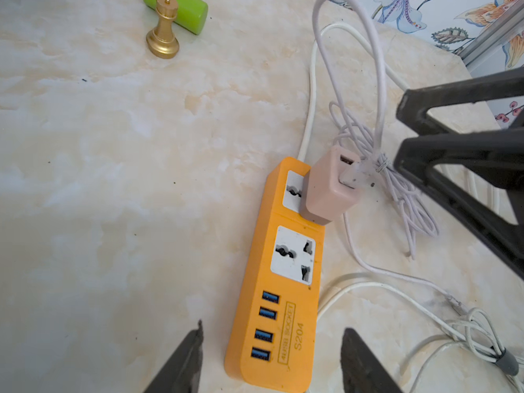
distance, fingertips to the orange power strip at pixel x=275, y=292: 3.2 in
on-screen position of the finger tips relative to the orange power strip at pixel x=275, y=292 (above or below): below
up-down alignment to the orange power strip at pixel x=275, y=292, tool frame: down 1.8 in
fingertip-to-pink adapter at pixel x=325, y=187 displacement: right 1.4 in; up 0.4 in; forward 4.0 in
